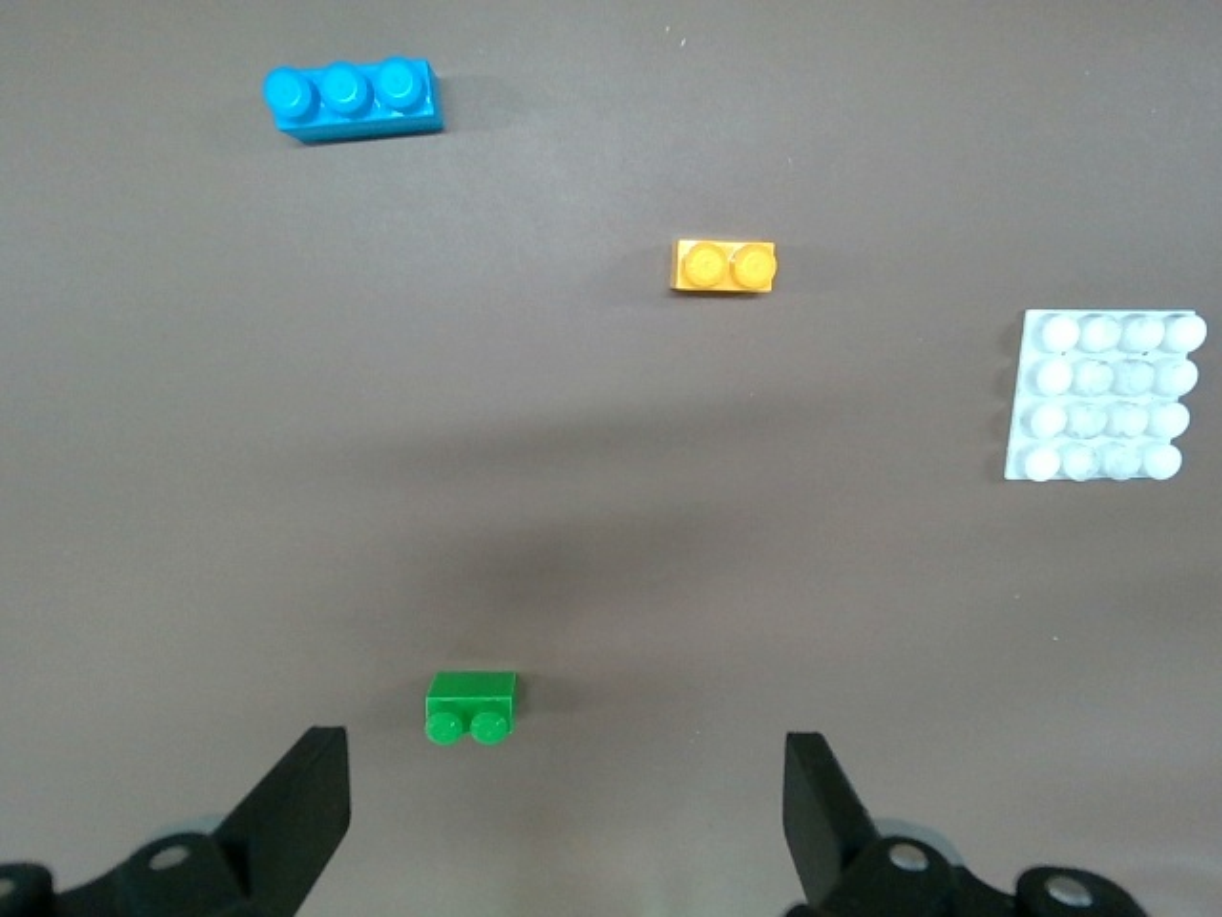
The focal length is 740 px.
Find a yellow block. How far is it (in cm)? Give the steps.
Location: (707, 266)
Endpoints: (673, 265), (776, 268)
Size in pixels = sqrt((776 - 673)^2 + (268 - 265)^2) = 103 px
Real size ≈ 6.4 cm
Depth = focal length * real size / size in pixels = 740 * 6.4 / 103 = 46.0 cm
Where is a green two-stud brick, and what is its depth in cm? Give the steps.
Location: (464, 702)
Endpoints: (426, 708), (514, 708)
Size in pixels = 514 - 426 = 88 px
Real size ≈ 6.4 cm
Depth = focal length * real size / size in pixels = 740 * 6.4 / 88 = 53.8 cm
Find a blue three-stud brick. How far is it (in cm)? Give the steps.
Location: (340, 100)
Endpoints: (269, 106), (438, 93)
Size in pixels = sqrt((438 - 269)^2 + (106 - 93)^2) = 169 px
Real size ≈ 9.5 cm
Depth = focal length * real size / size in pixels = 740 * 9.5 / 169 = 41.6 cm
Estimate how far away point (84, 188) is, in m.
0.47
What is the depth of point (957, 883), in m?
0.10
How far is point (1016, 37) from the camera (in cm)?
48.4
